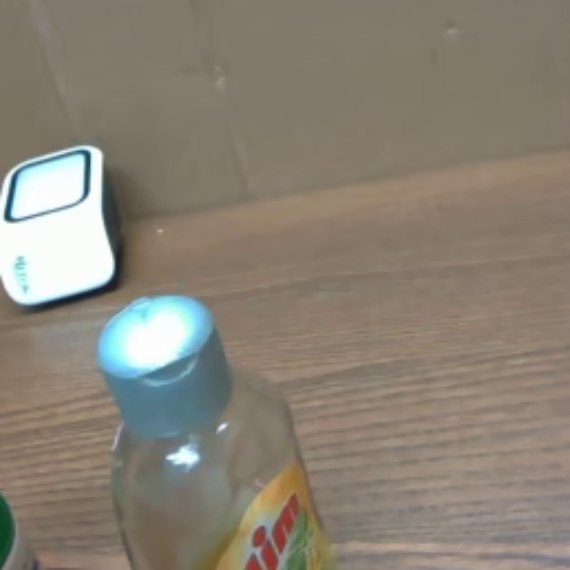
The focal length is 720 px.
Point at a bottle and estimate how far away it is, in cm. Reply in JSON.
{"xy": [215, 509], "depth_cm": 18.6}
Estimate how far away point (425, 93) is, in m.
0.577
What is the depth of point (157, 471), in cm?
18.7
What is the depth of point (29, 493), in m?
0.383
